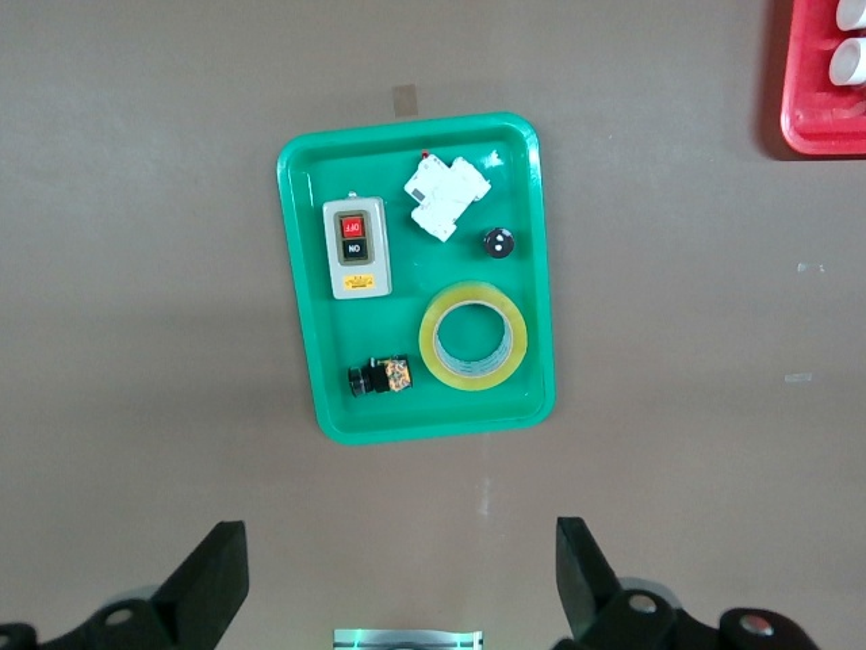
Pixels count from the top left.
(1) Find the offset of the green tray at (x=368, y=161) from the fingertip point, expressed in the gripper frame. A rough figure will do. Answer in a sentence.
Solution: My fingers reach the green tray once I move 6 centimeters left, 20 centimeters up and 40 centimeters forward.
(2) Within 2 centimeters, is the end effector aimed at the tape at (x=464, y=375)? True or false?
Solution: false
(3) Estimate how much forward motion is left before the fingertips come level with the tape at (x=464, y=375). A rough figure will do. Answer in a sentence.
Solution: The tape at (x=464, y=375) lies ahead of the gripper tips, along the gripper axis, by 39 centimeters.
